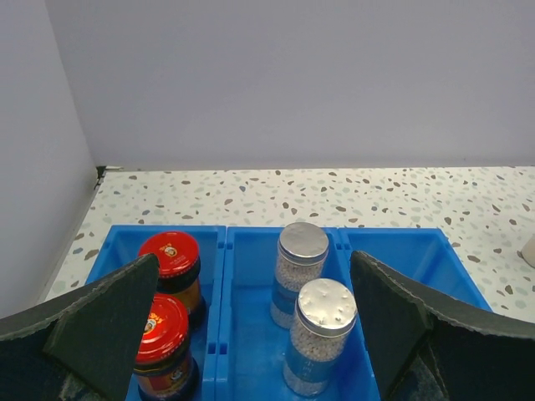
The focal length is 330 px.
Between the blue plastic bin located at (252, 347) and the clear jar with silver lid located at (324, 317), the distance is 0.169 meters.
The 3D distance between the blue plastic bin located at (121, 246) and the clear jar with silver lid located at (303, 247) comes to 0.241 meters.
